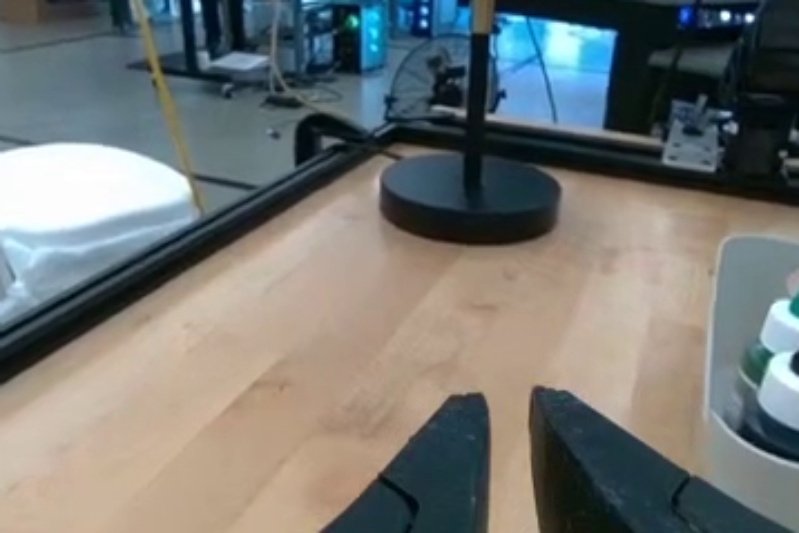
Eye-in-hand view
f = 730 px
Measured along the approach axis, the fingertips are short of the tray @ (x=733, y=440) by 0.106 m.
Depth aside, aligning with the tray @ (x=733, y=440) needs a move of 0.086 m right and 0.073 m down.
